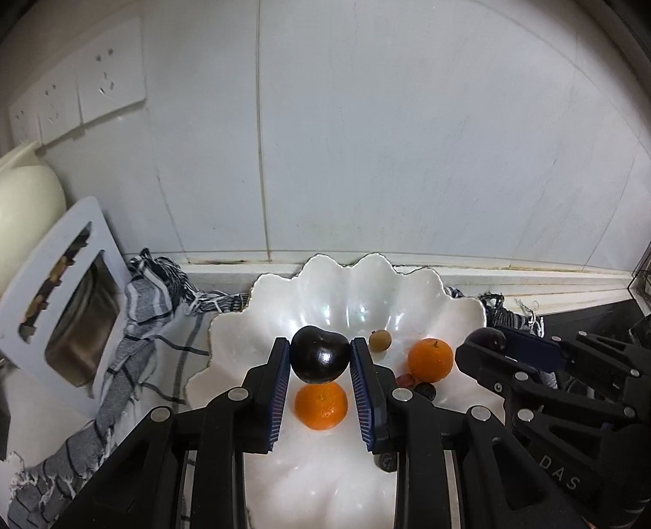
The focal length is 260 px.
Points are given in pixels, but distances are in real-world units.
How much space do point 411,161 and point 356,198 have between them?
0.215 ft

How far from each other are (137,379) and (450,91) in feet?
1.325

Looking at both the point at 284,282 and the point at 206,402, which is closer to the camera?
the point at 206,402

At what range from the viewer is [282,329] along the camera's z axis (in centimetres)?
24.4

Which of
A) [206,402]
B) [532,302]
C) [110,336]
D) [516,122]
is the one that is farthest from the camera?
[532,302]

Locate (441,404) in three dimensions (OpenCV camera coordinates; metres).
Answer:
(0.116, 0.135, 0.215)

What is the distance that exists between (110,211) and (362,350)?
315 millimetres

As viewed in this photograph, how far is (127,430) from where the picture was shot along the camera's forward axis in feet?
0.531

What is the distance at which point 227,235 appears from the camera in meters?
0.274

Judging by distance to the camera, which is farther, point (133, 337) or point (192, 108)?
point (133, 337)

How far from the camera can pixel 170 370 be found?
0.226m

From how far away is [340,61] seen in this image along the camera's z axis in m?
0.164

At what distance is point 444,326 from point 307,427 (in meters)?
0.173

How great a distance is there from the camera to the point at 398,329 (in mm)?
275

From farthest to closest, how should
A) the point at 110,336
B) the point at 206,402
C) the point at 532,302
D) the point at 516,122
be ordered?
the point at 532,302
the point at 110,336
the point at 516,122
the point at 206,402

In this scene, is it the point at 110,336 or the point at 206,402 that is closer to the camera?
the point at 206,402

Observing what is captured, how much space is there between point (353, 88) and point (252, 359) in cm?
24.7

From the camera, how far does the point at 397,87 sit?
179 mm

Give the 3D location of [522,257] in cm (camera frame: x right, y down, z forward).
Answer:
(29.7, -1.4, 31.5)

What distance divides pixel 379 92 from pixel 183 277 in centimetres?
27.8

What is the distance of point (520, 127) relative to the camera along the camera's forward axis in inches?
7.51

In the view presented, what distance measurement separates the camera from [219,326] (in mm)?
201

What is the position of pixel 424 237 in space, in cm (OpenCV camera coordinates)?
(11.4, -3.2, 28.9)
